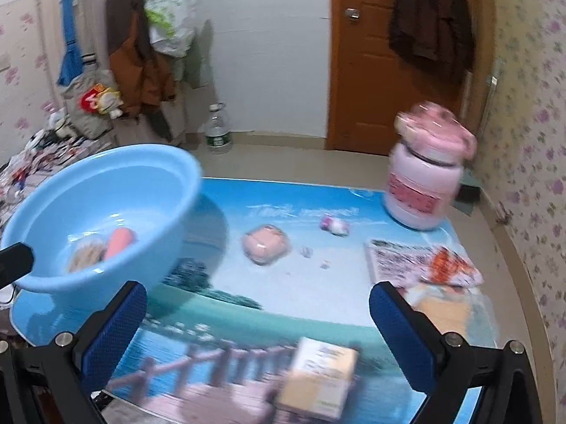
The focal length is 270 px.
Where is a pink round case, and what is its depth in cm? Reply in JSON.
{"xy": [262, 245], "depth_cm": 27.9}
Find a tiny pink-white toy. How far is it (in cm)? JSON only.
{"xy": [335, 226], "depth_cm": 31.7}
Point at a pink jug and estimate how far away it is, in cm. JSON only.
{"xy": [425, 180], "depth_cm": 27.3}
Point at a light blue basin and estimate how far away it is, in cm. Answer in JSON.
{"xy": [153, 185], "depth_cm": 34.3}
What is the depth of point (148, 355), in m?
0.199
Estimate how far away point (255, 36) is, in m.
1.341
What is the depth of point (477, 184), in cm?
109.5
